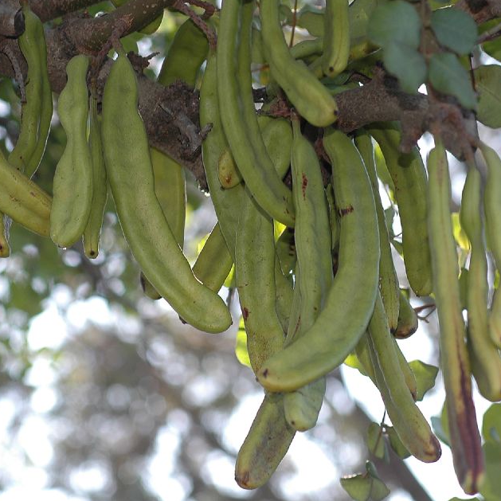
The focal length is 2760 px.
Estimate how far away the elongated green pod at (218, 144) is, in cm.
171.3
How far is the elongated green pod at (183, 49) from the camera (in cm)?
184.2
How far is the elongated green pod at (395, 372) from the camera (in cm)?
160.8
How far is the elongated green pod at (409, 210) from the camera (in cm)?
172.6
